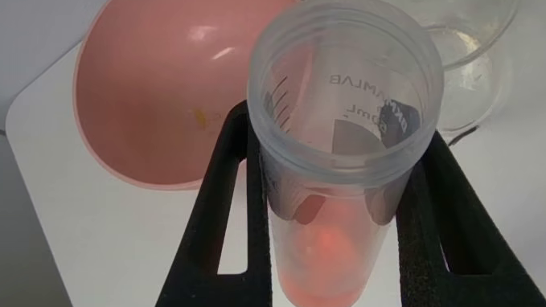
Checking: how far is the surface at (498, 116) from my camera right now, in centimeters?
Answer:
30.1 cm.
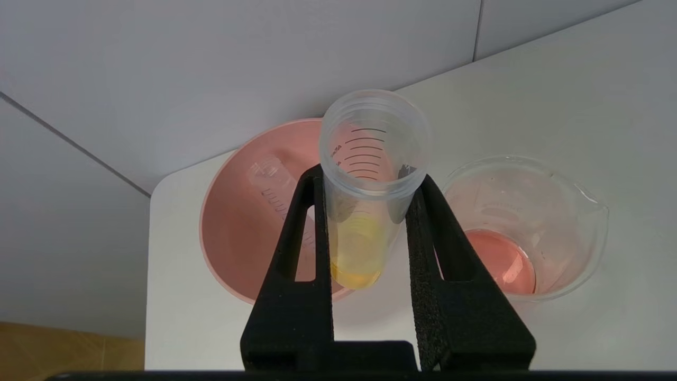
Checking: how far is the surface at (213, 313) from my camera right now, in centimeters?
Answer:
30.1 cm.
